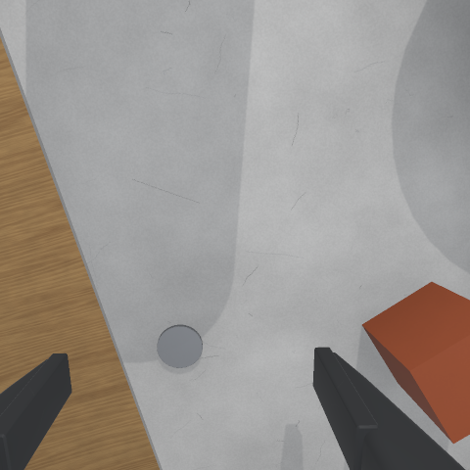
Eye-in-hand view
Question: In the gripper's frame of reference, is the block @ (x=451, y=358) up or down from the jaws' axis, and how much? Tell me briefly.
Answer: Shift 10 mm up to line up.

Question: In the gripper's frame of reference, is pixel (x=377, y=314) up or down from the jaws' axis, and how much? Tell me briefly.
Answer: Shift 10 mm up to line up.

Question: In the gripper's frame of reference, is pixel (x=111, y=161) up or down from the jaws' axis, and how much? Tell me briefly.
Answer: Shift 77 mm up to line up.

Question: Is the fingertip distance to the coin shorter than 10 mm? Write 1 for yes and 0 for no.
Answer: 0

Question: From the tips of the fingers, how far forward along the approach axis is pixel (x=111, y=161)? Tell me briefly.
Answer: It's 23 mm.

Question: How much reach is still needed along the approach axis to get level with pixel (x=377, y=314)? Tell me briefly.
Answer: Close to 26 mm.

